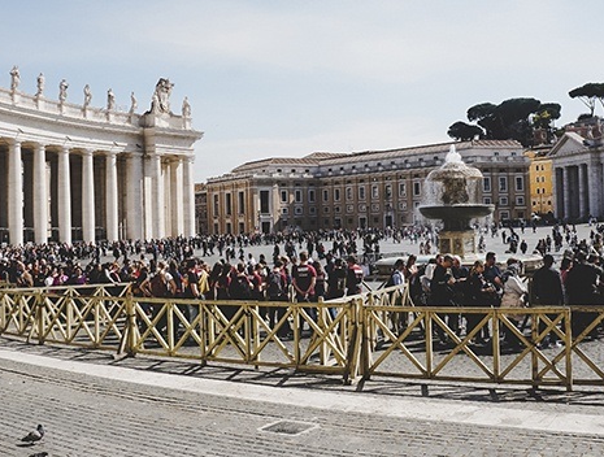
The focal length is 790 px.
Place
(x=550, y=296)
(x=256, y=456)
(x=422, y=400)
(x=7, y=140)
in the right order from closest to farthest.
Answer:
(x=256, y=456), (x=422, y=400), (x=550, y=296), (x=7, y=140)

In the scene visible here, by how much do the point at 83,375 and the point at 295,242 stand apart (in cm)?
5512

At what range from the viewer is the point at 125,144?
218 feet

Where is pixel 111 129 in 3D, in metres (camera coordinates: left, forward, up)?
(15.47, 64.02, 8.05)

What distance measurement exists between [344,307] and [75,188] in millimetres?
60365

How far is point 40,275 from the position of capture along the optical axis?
73.4ft

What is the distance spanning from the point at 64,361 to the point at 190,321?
2921 millimetres

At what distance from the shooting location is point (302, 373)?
12042 mm

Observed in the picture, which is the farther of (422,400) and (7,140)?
(7,140)

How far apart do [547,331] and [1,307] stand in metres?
11.9

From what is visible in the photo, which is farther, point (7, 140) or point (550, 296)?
point (7, 140)

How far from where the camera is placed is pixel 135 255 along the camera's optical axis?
5395cm

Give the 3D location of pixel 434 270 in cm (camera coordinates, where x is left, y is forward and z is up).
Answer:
(-240, 1439, -76)

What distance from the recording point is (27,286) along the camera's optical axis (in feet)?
67.9

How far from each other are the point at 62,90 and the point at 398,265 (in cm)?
4748

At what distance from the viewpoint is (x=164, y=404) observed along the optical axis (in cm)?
1022

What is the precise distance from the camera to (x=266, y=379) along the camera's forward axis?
11671mm

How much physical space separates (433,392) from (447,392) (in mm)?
185

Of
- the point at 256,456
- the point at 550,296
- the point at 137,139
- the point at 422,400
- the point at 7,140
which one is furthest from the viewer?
the point at 137,139

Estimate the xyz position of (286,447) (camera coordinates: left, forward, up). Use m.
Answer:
(0.16, 8.09, -2.22)

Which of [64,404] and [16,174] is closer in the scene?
[64,404]

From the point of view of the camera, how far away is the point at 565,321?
33.6 ft

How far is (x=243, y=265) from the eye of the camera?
1660cm
